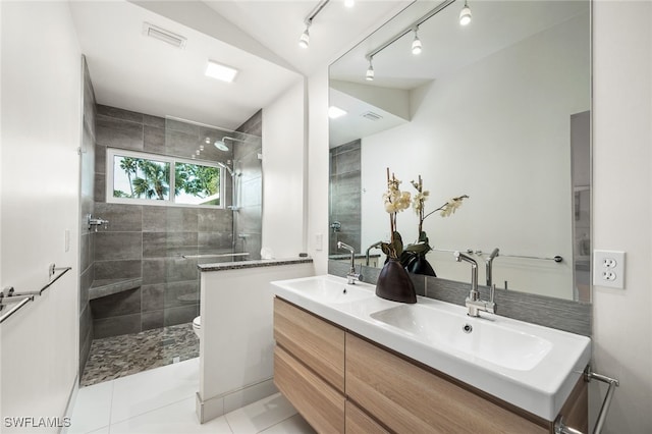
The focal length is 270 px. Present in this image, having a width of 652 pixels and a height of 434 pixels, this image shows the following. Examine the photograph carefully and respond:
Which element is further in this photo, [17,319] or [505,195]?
[505,195]

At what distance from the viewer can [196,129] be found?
108 inches

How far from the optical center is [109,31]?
177 centimetres

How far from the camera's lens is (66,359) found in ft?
5.23

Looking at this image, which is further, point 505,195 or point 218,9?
point 218,9

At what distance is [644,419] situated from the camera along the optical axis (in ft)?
2.79

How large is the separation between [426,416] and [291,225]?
1.80 metres

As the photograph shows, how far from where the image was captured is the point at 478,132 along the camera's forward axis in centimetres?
133

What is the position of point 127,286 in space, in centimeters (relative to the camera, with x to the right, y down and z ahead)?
(-210, 74, 283)

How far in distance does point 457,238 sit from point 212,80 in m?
2.38

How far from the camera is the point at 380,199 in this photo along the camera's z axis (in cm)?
180

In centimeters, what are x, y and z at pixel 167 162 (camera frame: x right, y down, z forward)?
(-176, -61, 296)

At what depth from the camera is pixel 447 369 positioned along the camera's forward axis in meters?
0.78

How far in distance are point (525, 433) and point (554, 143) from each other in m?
1.02

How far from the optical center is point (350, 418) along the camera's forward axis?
1.12 metres

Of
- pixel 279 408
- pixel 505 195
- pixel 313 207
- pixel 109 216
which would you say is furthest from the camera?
pixel 109 216

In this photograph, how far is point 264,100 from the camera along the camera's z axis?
2.75m

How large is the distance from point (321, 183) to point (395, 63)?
99cm

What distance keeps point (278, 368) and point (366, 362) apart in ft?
2.69

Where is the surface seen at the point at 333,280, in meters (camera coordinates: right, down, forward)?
(0.05, 0.45, 1.88)

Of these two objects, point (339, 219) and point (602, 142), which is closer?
point (602, 142)

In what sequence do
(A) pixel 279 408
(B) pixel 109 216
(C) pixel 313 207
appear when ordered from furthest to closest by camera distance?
1. (B) pixel 109 216
2. (C) pixel 313 207
3. (A) pixel 279 408

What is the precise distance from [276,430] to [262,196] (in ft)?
6.59
